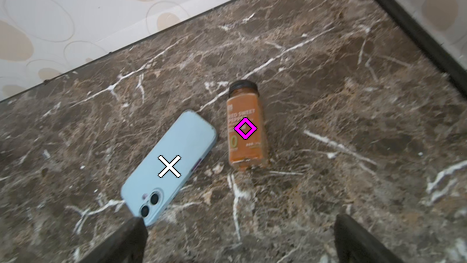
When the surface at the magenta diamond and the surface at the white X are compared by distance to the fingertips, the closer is the surface at the magenta diamond.
